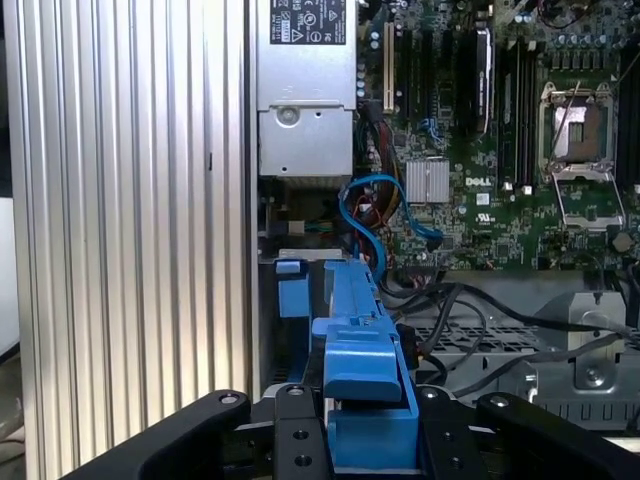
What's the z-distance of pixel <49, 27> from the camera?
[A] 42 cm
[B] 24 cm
[A]
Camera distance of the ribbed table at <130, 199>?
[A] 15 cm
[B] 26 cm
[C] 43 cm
[C]
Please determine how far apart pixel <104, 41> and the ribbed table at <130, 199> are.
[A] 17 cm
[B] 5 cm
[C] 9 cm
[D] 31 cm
[A]
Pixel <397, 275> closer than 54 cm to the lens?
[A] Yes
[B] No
[A]
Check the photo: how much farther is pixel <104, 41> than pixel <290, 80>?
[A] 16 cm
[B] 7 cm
[A]
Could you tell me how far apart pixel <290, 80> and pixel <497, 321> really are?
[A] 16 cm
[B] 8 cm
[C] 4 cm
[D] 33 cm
[D]
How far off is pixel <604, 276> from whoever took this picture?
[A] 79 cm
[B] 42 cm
[B]
